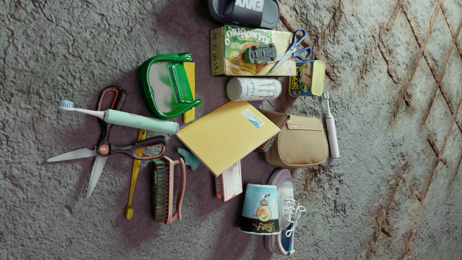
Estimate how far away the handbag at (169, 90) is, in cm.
68.8
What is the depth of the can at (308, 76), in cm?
93.5
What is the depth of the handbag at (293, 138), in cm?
92.1
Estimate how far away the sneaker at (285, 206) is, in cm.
91.9
